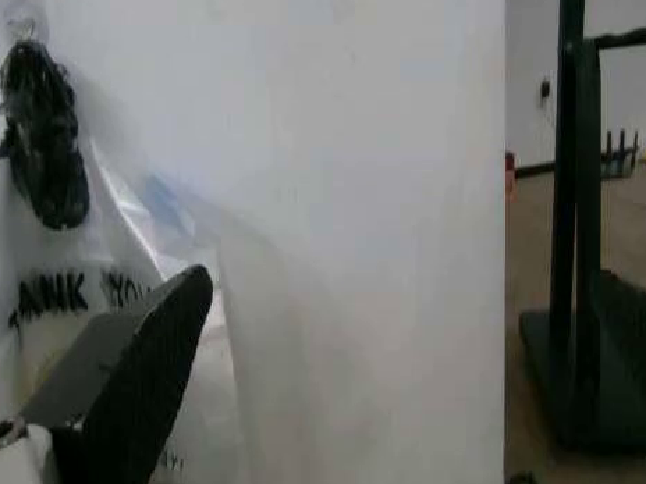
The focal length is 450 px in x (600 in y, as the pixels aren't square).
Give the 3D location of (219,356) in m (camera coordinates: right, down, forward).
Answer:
(-0.108, 0.090, 0.474)

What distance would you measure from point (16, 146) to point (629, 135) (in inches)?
118.81

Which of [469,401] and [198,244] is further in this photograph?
[469,401]

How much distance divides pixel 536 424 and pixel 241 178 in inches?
29.14

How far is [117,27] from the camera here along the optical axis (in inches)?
18.42

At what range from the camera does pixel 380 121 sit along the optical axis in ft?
1.714

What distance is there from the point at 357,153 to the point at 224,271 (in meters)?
0.183

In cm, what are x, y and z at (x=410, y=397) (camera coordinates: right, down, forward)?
(11.6, 15.5, 58.8)

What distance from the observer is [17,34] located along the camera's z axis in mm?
454

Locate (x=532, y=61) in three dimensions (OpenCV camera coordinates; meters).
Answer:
(1.172, -0.754, 2.480)

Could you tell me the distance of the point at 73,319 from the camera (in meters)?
0.487

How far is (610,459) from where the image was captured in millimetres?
796

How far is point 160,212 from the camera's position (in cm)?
44.3

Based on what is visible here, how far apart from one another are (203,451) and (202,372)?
0.063m

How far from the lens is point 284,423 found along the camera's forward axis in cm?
56.7

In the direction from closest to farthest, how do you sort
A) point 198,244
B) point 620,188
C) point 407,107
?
1. point 198,244
2. point 407,107
3. point 620,188

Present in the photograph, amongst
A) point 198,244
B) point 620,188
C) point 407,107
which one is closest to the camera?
point 198,244

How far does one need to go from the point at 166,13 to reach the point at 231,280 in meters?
0.219

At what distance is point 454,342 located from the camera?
585 mm

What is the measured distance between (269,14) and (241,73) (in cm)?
5.4

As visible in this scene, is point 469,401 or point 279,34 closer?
point 279,34

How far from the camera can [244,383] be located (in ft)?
1.796
